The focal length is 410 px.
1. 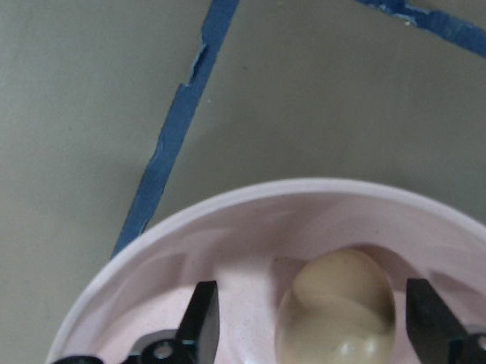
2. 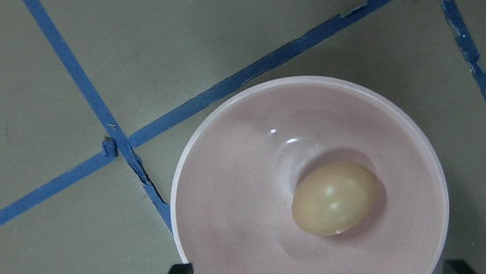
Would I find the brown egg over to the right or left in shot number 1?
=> Right
